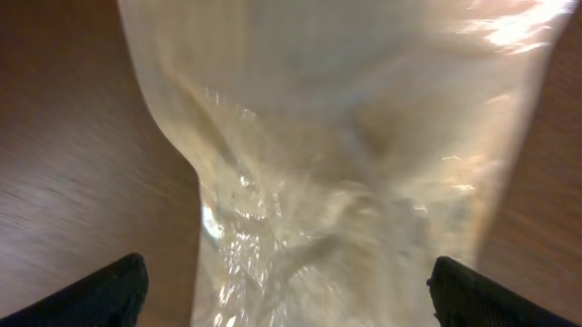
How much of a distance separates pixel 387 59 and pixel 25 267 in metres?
0.225

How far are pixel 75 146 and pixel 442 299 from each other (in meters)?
0.179

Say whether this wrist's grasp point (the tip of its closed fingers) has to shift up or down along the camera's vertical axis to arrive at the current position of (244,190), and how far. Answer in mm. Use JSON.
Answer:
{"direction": "up", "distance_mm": 21}

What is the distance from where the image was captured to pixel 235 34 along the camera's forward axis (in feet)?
0.461

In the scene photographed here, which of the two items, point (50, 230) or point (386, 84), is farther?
point (50, 230)

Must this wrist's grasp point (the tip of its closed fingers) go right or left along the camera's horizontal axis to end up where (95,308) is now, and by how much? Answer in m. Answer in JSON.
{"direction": "left", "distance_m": 0.046}

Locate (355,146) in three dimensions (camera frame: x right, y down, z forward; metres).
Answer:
(0.032, -0.008, 0.143)

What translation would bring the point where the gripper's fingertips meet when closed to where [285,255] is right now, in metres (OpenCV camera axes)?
(-0.001, 0.013, 0.058)

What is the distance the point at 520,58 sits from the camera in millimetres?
132

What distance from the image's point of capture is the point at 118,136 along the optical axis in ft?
0.498

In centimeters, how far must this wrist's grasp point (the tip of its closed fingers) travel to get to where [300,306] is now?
7.4

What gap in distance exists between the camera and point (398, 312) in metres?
0.152

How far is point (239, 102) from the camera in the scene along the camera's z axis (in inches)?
5.69

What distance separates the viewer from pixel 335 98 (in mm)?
141

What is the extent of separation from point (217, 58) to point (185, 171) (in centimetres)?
5.8

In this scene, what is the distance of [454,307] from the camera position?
8.3 cm

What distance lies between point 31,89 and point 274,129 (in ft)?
0.424

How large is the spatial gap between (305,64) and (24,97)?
0.148 metres

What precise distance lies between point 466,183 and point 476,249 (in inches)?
1.34

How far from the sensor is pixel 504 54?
0.433 ft

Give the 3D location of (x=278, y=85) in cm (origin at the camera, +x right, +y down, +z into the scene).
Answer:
(-0.5, -3.7, 14.2)

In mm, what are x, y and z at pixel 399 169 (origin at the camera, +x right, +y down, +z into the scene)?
(54, 3, 142)

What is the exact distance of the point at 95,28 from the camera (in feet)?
0.478
